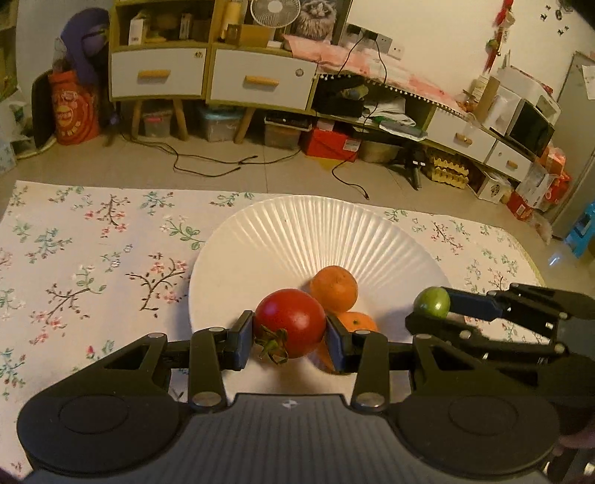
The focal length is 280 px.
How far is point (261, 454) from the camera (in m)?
0.043
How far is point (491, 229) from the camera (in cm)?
38.2
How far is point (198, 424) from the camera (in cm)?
5.0
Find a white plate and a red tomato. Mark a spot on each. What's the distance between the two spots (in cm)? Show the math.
White plate: pixel (279, 241), depth ≈ 22.6 cm
Red tomato: pixel (290, 319), depth ≈ 13.0 cm
Difference in the image plane ≈ 4.3 cm
Depth difference = 22.6 - 13.0 = 9.6 cm
Total distance = √(difference in the image plane² + depth difference²) = √(4.3² + 9.6²) = 10.5 cm
